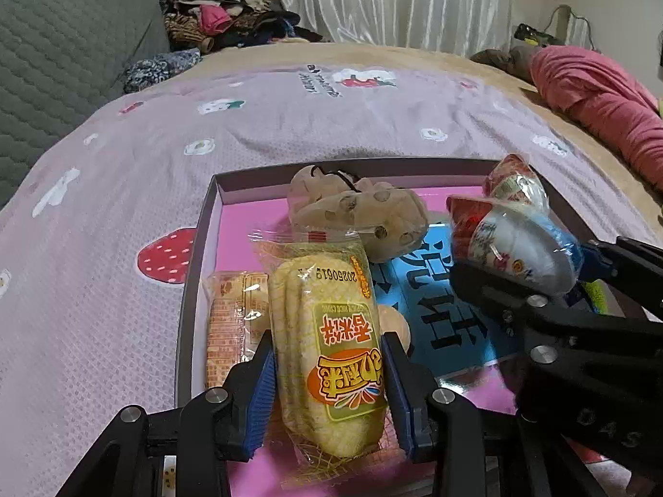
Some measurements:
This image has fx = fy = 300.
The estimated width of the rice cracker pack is four centimetres.
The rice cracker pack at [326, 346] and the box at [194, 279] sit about ten centimetres from each other.
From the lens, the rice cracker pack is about ten centimetres away.
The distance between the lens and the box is sixteen centimetres.
